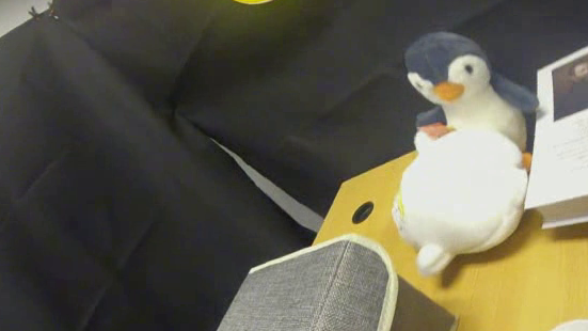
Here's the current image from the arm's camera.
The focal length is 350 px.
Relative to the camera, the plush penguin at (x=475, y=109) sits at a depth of 38.7 cm.
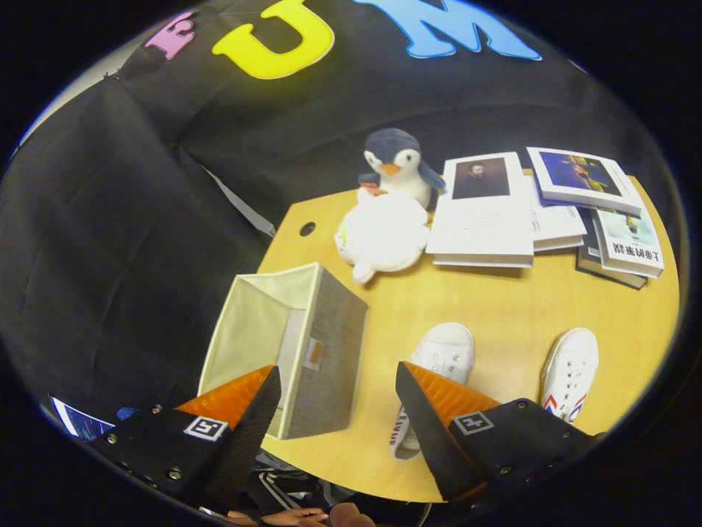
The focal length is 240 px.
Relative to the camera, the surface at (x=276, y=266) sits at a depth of 67.6 cm.
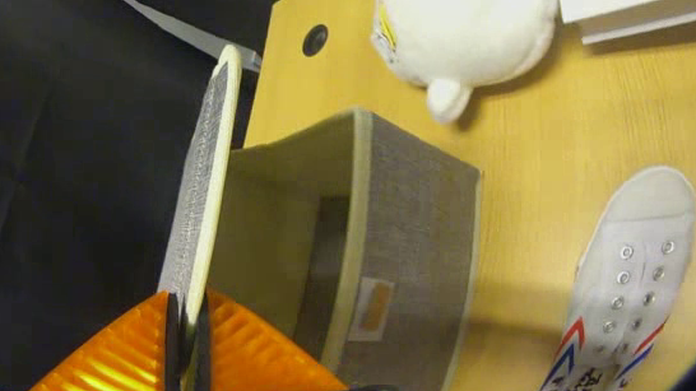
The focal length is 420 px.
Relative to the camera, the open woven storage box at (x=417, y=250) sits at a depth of 26.1 cm.
